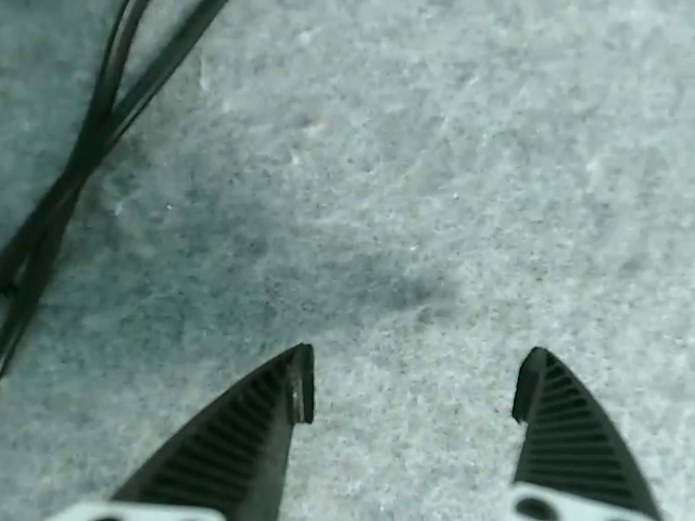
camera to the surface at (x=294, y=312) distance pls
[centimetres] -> Close to 14.5 cm.
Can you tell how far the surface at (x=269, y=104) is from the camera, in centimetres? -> Close to 14.2 cm.
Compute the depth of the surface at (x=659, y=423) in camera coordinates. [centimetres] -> Roughly 15.0 cm from the viewpoint.
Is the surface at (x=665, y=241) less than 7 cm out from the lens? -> No.
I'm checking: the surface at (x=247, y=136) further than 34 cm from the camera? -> No.
